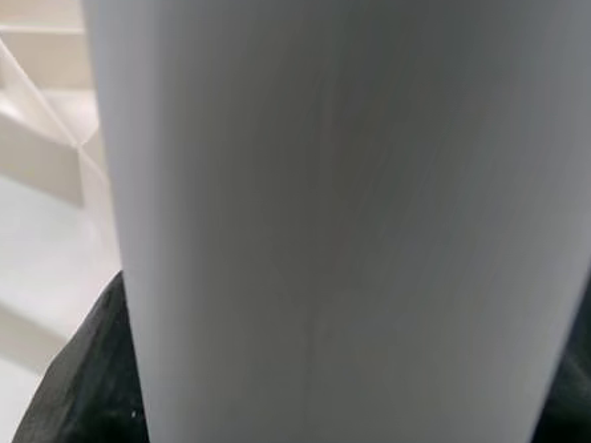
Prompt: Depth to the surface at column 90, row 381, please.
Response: Roughly 2 in

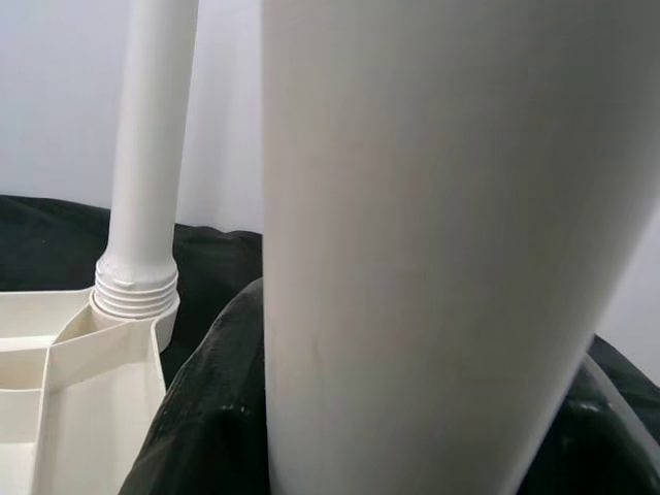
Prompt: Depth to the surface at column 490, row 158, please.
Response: Roughly 2 in

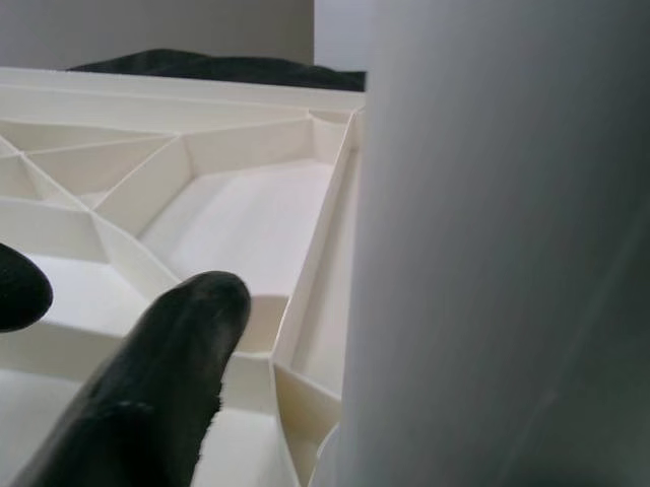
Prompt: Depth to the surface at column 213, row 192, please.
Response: Roughly 11 in

